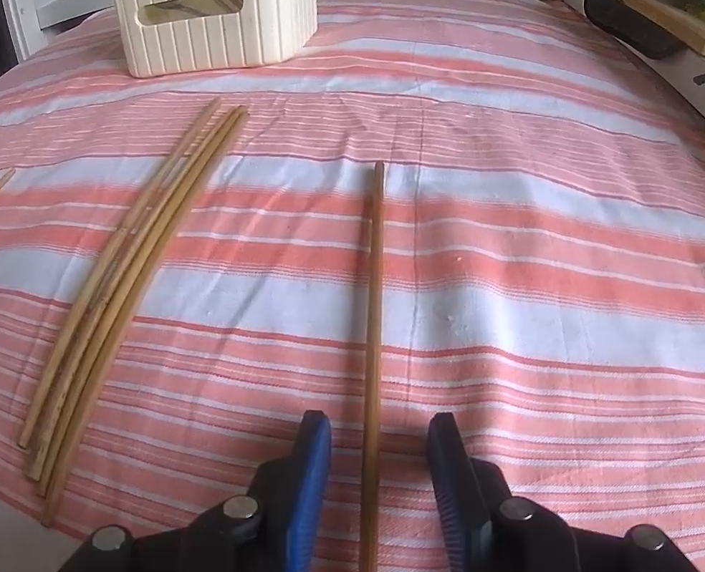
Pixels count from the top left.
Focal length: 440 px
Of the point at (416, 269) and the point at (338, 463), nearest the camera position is the point at (338, 463).
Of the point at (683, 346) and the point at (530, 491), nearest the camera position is the point at (530, 491).
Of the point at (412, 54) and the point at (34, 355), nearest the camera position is the point at (34, 355).
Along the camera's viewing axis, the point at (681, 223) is 7 inches out.
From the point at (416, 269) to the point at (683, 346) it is 5 inches.
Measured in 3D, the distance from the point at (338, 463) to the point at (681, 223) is 8 inches.
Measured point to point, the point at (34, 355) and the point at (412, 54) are 13 inches apart.
